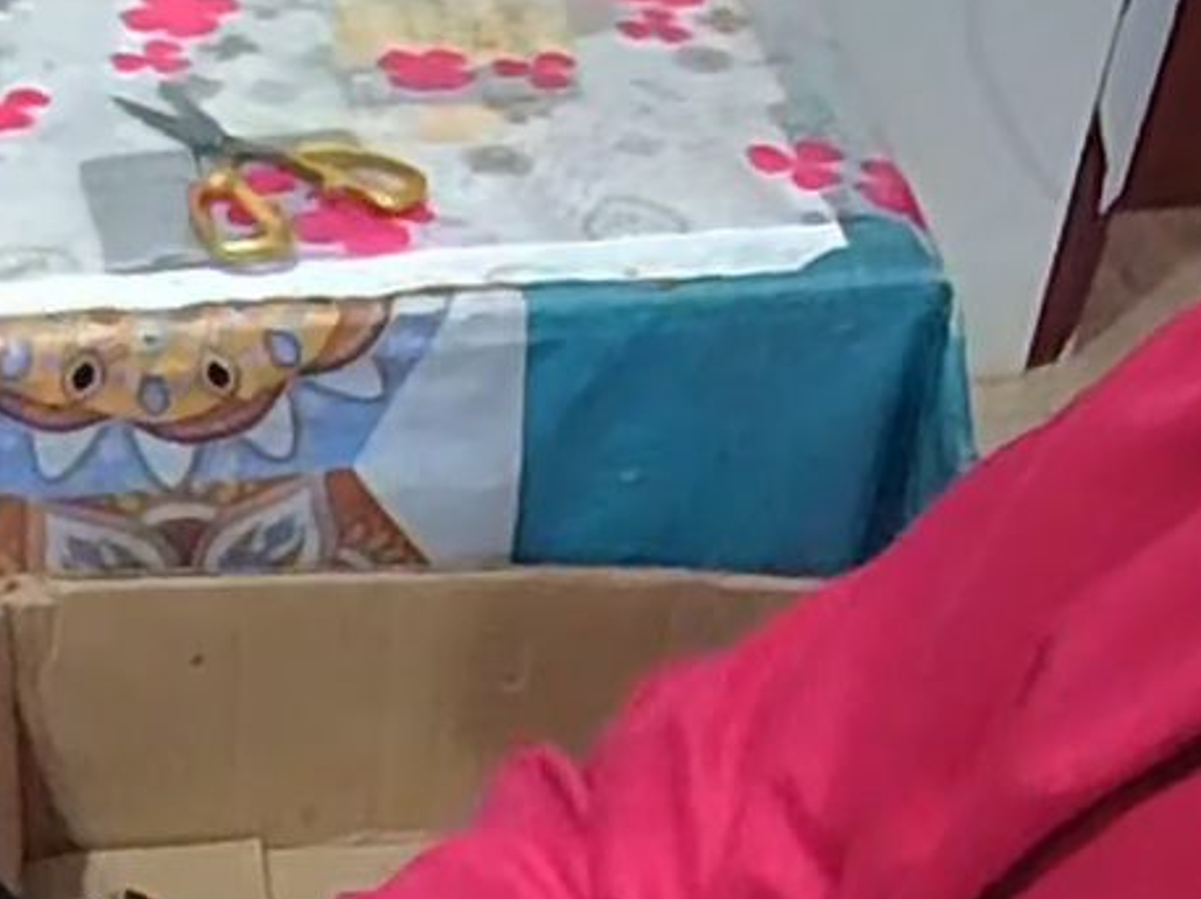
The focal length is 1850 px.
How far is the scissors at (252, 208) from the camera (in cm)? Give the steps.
Edges: (117, 103), (427, 192)
Physical span across the view ~ 15.6 cm
Apparent span = sqrt((427 - 117)**2 + (192 - 103)**2) = 323 px
Distance = focal length * physical span / apparent span = 1850 * 15.6 / 323 = 89.3 cm
